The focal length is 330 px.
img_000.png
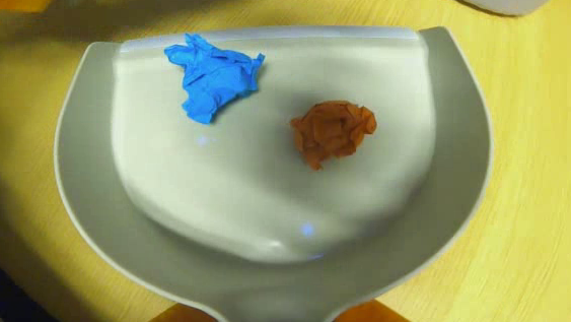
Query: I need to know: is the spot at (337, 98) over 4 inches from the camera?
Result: yes
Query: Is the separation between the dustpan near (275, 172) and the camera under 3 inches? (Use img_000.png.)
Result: no
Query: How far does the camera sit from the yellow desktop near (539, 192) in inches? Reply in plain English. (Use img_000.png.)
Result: By my estimate, the yellow desktop near (539, 192) is 7.8 inches from the camera.
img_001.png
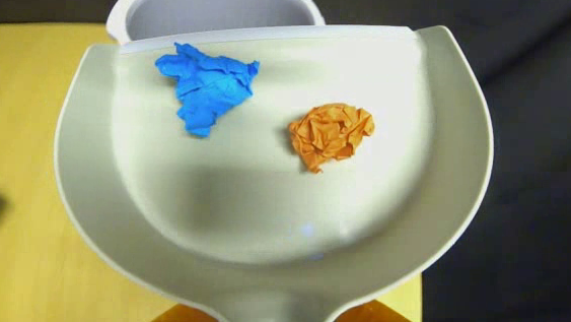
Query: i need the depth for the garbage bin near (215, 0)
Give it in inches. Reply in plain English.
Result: The garbage bin near (215, 0) is at a depth of 15.6 inches.
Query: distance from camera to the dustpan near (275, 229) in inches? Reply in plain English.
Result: Relative to the camera, the dustpan near (275, 229) sits at a depth of 6.2 inches.
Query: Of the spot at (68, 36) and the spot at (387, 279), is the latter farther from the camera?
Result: no
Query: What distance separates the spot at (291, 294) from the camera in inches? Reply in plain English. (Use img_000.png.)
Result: Along the camera's viewing axis, the spot at (291, 294) is 4.8 inches out.
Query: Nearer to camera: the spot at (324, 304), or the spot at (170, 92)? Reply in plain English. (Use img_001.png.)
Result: From the camera's viewpoint, the closer of the spot at (324, 304) and the spot at (170, 92) is the spot at (324, 304).
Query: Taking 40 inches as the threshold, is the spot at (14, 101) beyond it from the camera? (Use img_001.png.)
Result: no
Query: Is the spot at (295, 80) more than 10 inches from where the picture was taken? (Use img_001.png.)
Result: no
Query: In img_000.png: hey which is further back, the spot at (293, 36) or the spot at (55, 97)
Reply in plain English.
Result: For the spot at (293, 36) versus the spot at (55, 97), the deeper object is the spot at (55, 97).
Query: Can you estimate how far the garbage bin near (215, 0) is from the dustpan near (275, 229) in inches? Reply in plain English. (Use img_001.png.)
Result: The actual distance between the dustpan near (275, 229) and the garbage bin near (215, 0) is close to 15.4 inches.
